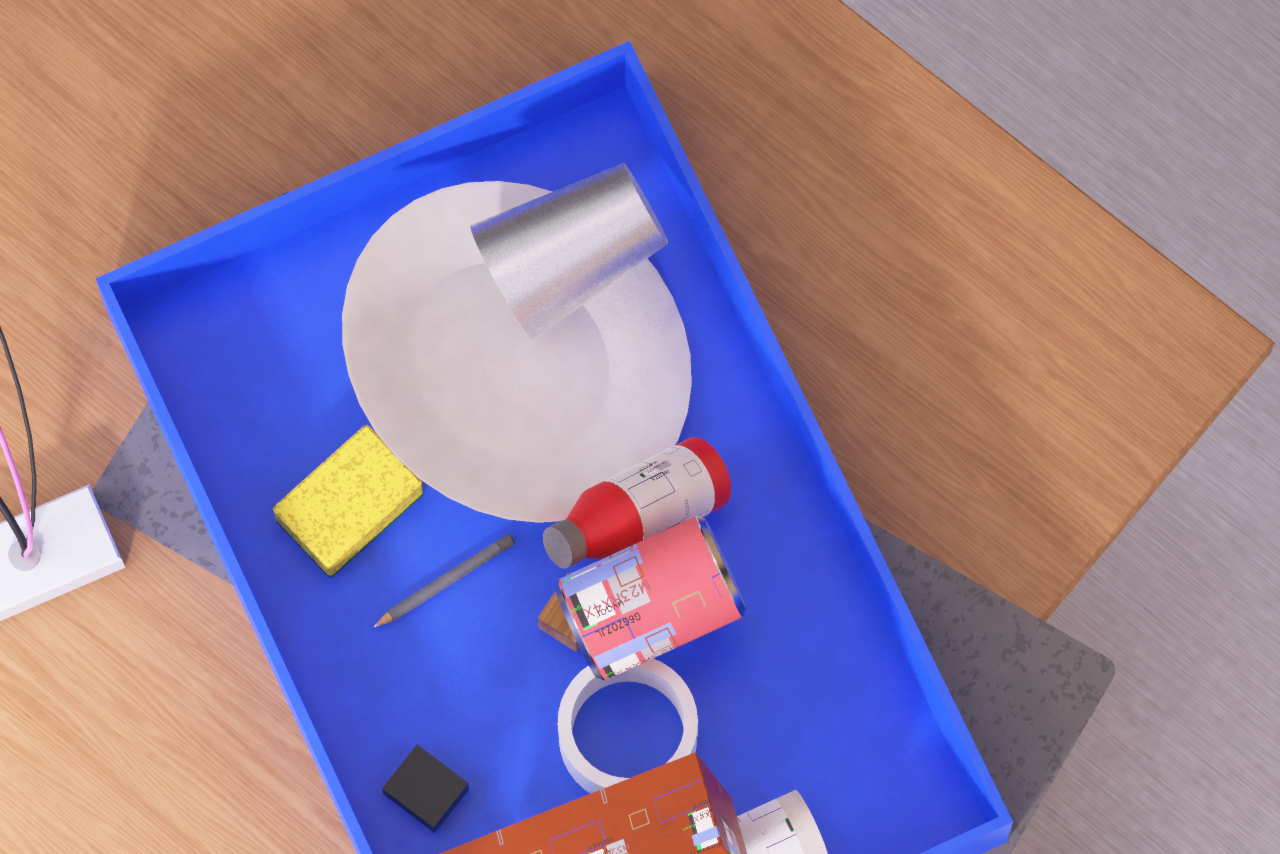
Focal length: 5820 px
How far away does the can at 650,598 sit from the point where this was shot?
3.84 meters

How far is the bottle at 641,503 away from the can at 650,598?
0.08 meters

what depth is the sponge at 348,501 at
3.94 meters

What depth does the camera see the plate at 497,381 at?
3.96 meters

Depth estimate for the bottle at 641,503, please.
3.89 meters

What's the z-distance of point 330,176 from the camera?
3.96 meters

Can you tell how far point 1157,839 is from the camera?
4.62 meters

